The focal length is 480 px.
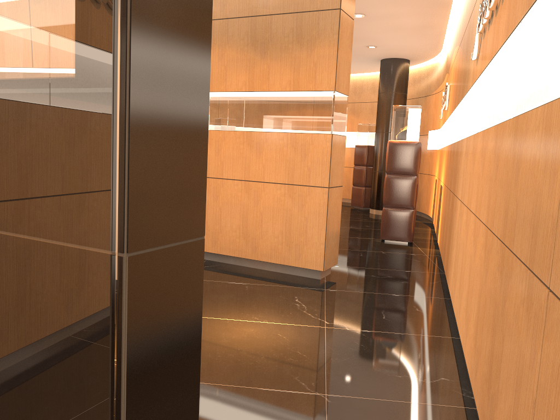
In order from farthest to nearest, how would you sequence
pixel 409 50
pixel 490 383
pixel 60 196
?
pixel 409 50 > pixel 490 383 > pixel 60 196

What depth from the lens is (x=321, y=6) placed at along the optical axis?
4576 millimetres

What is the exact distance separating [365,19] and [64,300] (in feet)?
23.4

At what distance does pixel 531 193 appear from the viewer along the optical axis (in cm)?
157

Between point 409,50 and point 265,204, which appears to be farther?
point 409,50

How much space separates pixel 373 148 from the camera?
37.1ft

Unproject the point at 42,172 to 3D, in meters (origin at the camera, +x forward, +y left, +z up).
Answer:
(1.12, 0.55, 0.09)

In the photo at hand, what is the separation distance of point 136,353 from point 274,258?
354 cm

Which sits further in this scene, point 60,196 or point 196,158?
point 196,158

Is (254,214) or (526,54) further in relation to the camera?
(254,214)

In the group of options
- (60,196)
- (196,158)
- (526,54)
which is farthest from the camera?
(526,54)

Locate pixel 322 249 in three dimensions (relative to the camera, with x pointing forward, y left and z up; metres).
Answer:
(4.78, -0.42, -0.39)

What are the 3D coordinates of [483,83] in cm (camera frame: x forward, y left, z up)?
(314, -132, 82)

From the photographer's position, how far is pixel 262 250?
508 centimetres

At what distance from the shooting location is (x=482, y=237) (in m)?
2.57

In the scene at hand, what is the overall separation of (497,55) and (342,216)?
733 cm

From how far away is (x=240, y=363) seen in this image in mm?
2870

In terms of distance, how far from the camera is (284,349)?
3107 millimetres

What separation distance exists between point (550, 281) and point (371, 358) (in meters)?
1.92

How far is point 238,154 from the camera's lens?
5120 mm

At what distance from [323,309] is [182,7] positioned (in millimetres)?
2896

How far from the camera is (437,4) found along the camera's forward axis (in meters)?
6.48

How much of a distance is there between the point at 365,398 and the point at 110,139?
6.26ft
